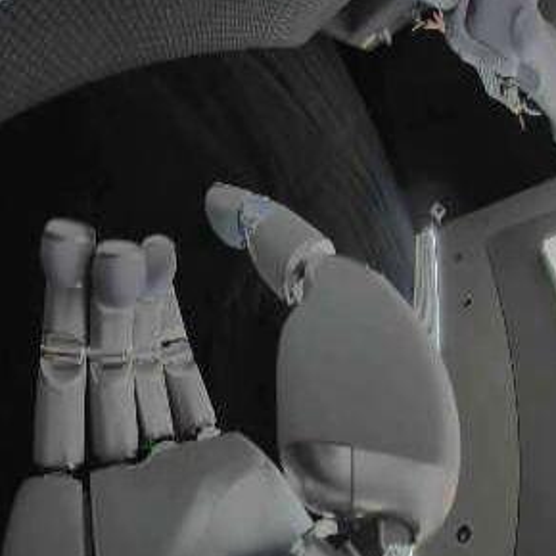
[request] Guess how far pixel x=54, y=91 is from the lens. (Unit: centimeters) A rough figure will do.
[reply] In this image, the depth of pixel x=54, y=91 is roughly 17 cm.
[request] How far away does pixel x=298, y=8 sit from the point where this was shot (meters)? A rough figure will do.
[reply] Pixel x=298, y=8 lies at roughly 0.43 m from the camera.
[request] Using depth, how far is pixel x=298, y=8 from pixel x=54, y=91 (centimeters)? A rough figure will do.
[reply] As the crow flies, pixel x=298, y=8 to pixel x=54, y=91 is 48 cm.
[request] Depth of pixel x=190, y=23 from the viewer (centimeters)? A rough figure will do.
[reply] Pixel x=190, y=23 is at a depth of 26 cm.
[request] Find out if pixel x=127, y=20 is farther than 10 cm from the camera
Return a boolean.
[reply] True
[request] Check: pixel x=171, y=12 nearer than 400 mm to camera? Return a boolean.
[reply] True
